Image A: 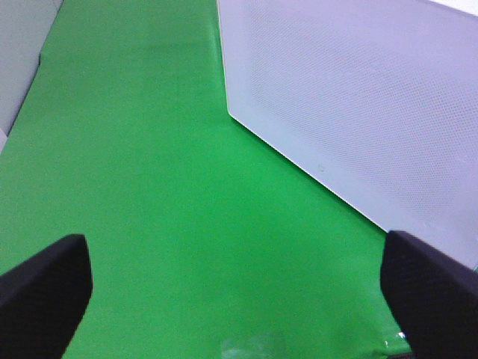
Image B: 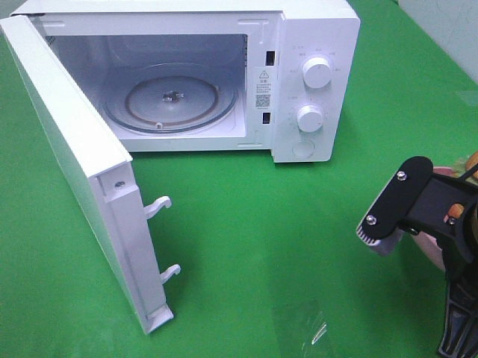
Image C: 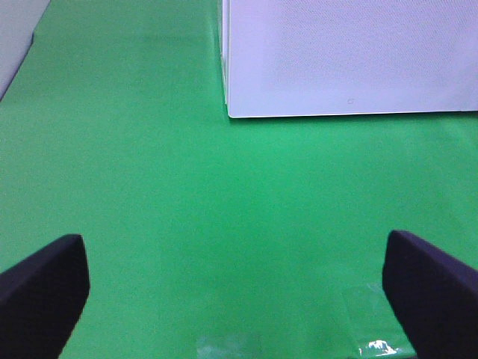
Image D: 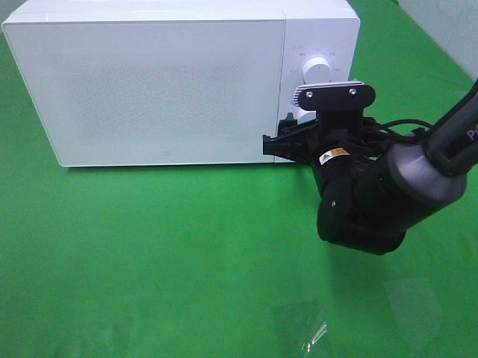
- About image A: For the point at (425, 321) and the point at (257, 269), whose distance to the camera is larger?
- The point at (257, 269)
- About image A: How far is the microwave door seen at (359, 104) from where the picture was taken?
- About 34.0 centimeters
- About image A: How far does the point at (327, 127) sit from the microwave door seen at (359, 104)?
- About 5.7 centimeters
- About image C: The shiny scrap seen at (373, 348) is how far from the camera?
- About 34.5 centimeters
